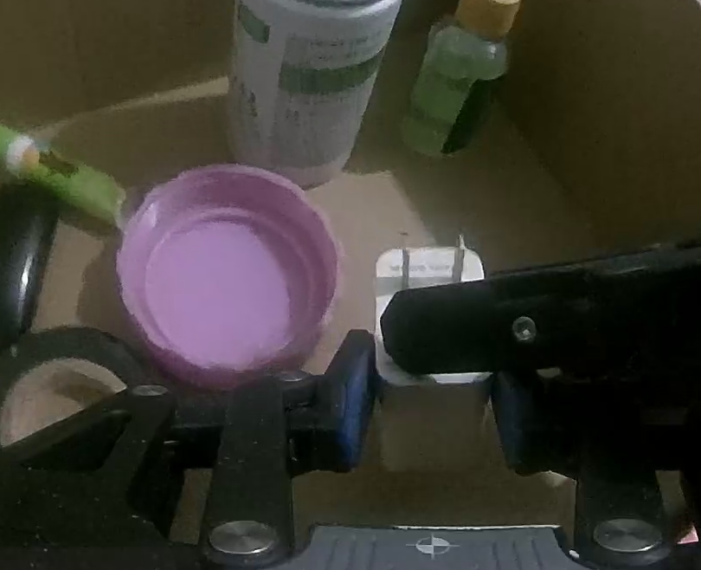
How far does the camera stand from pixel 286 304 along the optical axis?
0.212 m

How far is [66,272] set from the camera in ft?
0.675

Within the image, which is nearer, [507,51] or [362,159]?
[507,51]

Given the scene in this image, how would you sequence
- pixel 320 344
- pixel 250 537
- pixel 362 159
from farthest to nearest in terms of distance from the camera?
pixel 362 159 > pixel 320 344 > pixel 250 537

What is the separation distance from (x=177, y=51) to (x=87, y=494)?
20.1cm

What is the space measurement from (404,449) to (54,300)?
0.127 metres

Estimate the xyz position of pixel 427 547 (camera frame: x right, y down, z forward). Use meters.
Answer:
(0.007, 0.028, 0.065)

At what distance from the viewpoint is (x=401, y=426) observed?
136mm

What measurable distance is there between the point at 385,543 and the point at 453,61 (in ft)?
0.624

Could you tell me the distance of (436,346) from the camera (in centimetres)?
11.2

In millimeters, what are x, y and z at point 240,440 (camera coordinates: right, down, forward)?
(-16, 22, 89)

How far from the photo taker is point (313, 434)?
0.101 m

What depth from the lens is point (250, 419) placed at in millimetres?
95

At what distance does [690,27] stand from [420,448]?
0.159 meters

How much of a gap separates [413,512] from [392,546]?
0.134 m

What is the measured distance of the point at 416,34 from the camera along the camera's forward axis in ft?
0.942

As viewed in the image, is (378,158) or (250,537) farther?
(378,158)

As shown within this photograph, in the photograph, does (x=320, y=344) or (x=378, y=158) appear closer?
(x=320, y=344)

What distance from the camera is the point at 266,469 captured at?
0.081 metres

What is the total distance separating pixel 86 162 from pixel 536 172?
7.18 inches

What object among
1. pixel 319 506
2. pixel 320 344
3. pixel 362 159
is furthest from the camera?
pixel 362 159

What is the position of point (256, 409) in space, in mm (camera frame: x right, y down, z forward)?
(-15, 19, 99)

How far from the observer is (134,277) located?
191 mm
